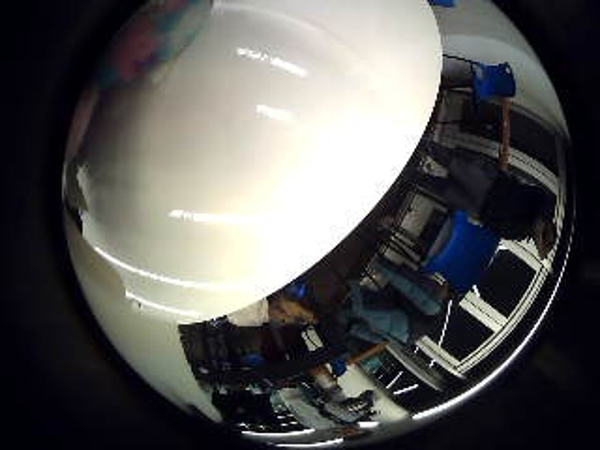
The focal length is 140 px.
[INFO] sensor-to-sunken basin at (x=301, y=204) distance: no sunken basin in this image
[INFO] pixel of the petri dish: not in the image
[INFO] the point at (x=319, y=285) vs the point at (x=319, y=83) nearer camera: the point at (x=319, y=83)
